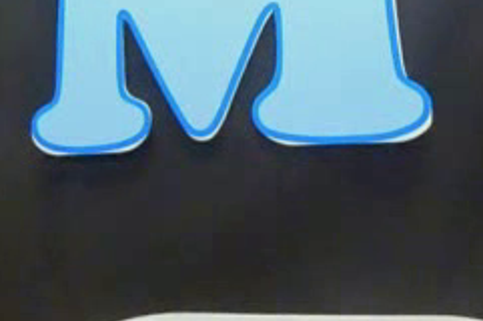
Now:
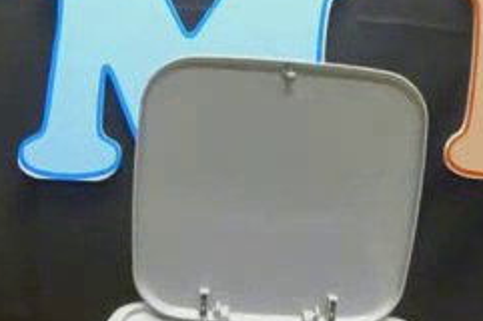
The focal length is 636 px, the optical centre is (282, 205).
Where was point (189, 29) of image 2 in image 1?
out of view
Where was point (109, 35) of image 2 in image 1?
out of view
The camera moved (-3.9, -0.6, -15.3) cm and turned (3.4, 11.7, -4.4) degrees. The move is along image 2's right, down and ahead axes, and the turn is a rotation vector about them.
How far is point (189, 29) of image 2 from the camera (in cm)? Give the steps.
Match in image 1: out of view, so can't triangulate
Depth: about 65.0 cm
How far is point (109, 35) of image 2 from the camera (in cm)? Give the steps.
Match in image 1: out of view, so can't triangulate
Depth: about 64.0 cm
